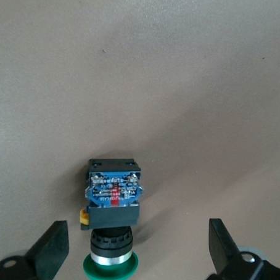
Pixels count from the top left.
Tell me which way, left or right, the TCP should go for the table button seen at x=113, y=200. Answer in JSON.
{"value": "left"}
